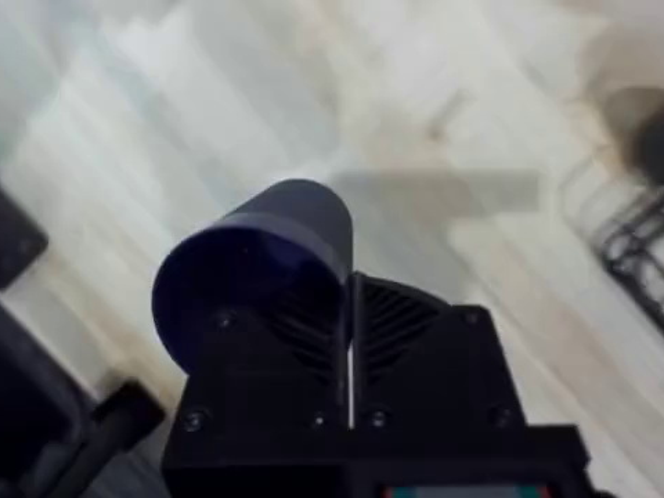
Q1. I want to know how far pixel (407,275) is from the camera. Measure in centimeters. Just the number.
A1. 42.4

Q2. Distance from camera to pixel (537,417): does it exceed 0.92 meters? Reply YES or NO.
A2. NO

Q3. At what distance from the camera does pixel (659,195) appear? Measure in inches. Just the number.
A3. 15.9

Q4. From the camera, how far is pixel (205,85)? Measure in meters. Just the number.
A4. 0.405

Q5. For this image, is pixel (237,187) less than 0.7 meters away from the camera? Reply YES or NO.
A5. YES

